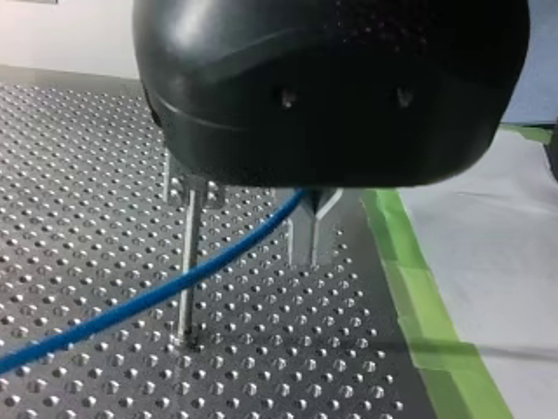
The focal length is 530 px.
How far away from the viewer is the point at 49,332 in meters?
0.328

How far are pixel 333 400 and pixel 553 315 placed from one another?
21.8 centimetres

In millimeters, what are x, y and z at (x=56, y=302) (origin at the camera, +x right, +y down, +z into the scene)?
(-147, 62, 348)

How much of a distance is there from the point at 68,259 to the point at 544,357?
1.153 feet

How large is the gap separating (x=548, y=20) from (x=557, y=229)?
0.596 metres

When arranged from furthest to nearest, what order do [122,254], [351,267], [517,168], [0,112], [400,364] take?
[517,168], [0,112], [351,267], [122,254], [400,364]

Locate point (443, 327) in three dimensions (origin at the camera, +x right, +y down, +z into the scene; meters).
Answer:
(0.121, 0.086, 0.389)

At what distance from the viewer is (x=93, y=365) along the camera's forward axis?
1.019 feet

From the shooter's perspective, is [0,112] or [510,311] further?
[0,112]

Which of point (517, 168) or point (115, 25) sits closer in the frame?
point (517, 168)

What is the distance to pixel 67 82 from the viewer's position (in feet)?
2.175

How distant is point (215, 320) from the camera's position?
0.363 metres

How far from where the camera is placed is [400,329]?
38.0cm

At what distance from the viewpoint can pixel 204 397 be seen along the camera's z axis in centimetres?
30.5

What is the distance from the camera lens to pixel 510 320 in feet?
1.345

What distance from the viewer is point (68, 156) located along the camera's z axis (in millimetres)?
512

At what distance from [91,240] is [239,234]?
118mm
